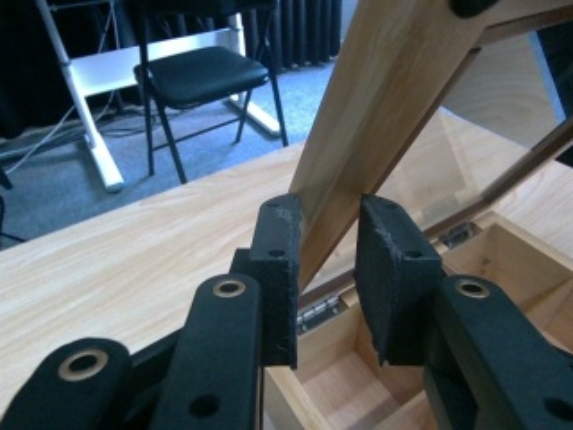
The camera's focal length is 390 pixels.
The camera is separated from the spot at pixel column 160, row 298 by 35.6 centimetres.
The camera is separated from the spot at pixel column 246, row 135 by 182.4 centimetres.
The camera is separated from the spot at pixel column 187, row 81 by 120.0 centimetres.
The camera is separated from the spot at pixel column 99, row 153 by 167.2 centimetres.
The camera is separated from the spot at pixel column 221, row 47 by 145.0 centimetres.
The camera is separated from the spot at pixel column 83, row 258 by 39.9 centimetres.
